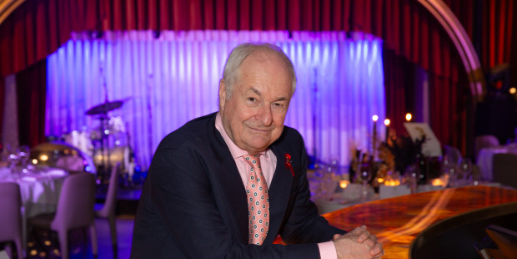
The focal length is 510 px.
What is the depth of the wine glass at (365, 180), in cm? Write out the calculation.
Endpoints: (364, 162), (366, 201)
Actual size ≈ 28.0 cm
Size in the image = √((366 - 364)² + (201 - 162)²) = 39 px
Depth = focal length · actual size / size in the image = 510 · 28.0 / 39 = 366.2 cm
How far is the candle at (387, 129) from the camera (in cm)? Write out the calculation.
Endpoints: (387, 118), (387, 143)
Actual size ≈ 21.3 cm
Size in the image = 143 - 118 = 25 px
Depth = focal length · actual size / size in the image = 510 · 21.3 / 25 = 434.5 cm
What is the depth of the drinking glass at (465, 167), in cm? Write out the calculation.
Endpoints: (464, 157), (466, 179)
Actual size ≈ 17.7 cm
Size in the image = √((466 - 464)² + (179 - 157)²) = 22 px
Depth = focal length · actual size / size in the image = 510 · 17.7 / 22 = 410.3 cm
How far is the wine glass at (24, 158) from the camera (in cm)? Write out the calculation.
Endpoints: (23, 145), (25, 168)
Actual size ≈ 25.4 cm
Size in the image = √((25 - 23)² + (168 - 145)²) = 23 px
Depth = focal length · actual size / size in the image = 510 · 25.4 / 23 = 563.2 cm
